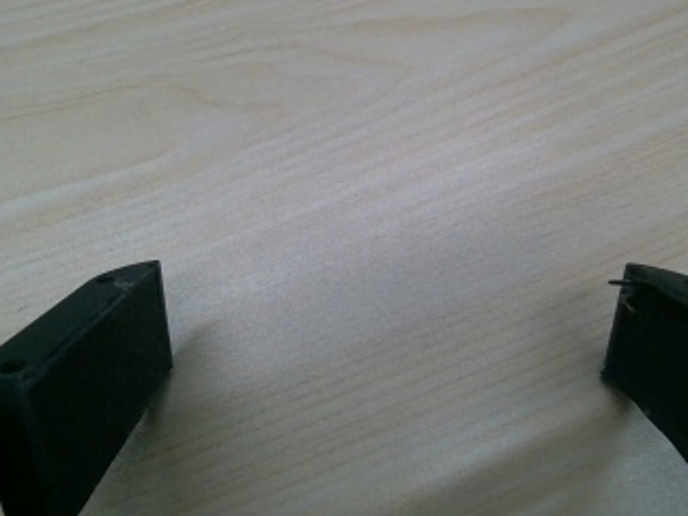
> From this vantage point, how far off is pixel [504, 82]? I need it in centimetres.
approximately 14.2 centimeters
> Looking at this photo, what's the depth of pixel [353, 282]? I need it in centimetres.
approximately 11.6 centimeters
> Of pixel [357, 149] and pixel [557, 441], which is a longer way from the camera?
pixel [357, 149]
> Please report the distance between the lens and pixel [132, 104]. I need it in centimetres.
approximately 14.0 centimeters
> How far do you reckon pixel [54, 29] is from pixel [78, 452]? I need it in centimetres.
approximately 15.0 centimeters
> How far from pixel [353, 282] is pixel [357, 149]? I need it in centimetres.
approximately 4.0 centimeters
